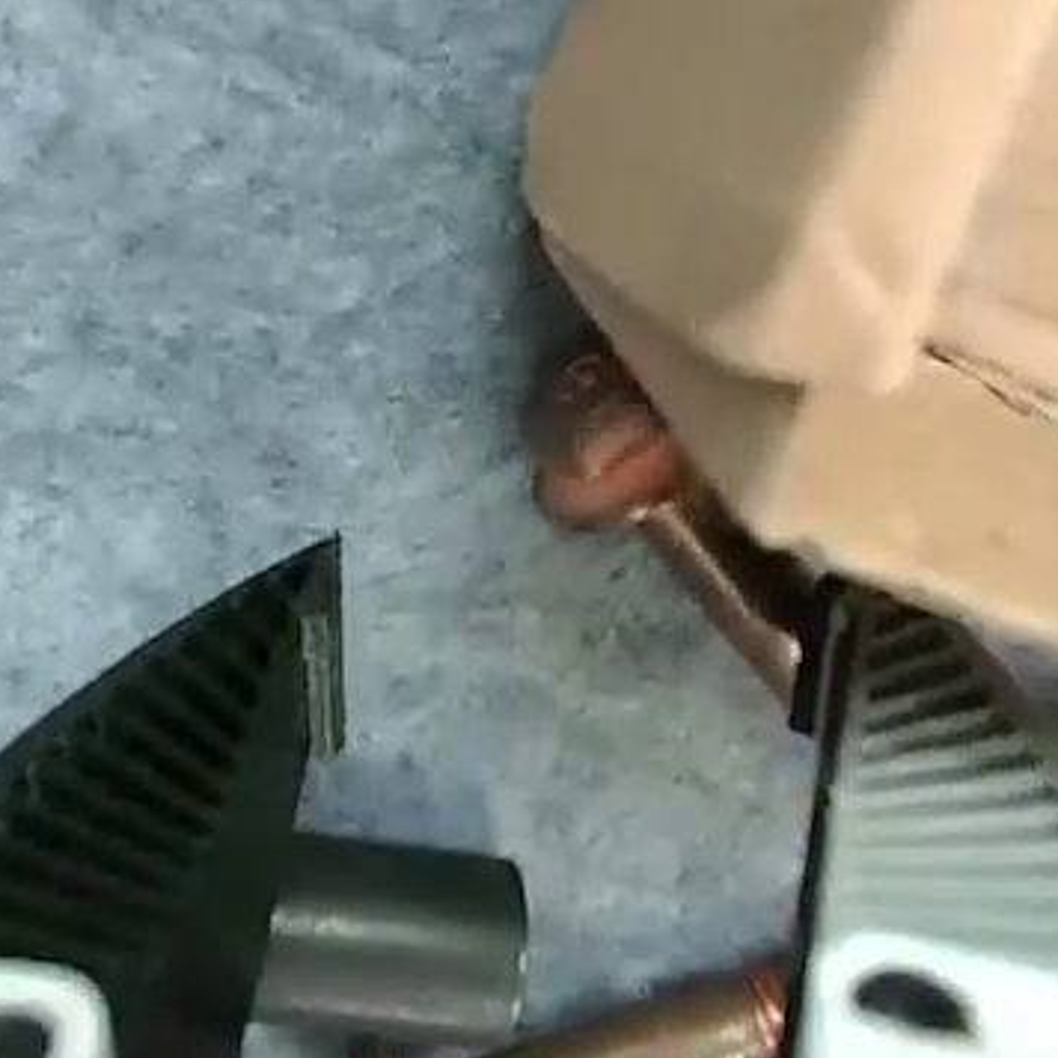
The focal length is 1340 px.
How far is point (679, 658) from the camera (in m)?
0.137
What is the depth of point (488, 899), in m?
0.130
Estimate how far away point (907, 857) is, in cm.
8.7
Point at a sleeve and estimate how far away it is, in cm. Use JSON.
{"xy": [396, 943], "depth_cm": 12.7}
